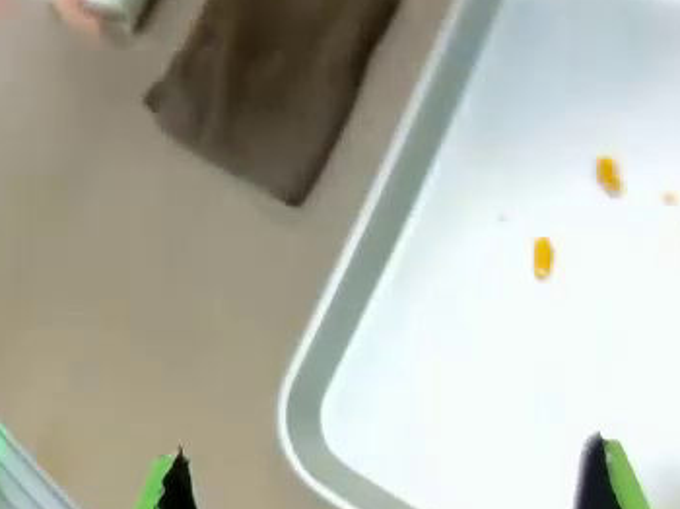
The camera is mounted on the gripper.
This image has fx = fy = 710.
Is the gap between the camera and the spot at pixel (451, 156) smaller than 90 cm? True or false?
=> True
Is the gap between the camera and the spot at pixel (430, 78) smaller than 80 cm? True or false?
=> True
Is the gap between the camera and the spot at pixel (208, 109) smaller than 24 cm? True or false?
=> False
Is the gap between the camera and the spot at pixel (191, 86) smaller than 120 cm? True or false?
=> True
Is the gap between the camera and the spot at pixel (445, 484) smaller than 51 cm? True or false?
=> True
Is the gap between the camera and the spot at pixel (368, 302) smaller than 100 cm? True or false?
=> True
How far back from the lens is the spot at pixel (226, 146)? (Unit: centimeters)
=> 47.1 cm
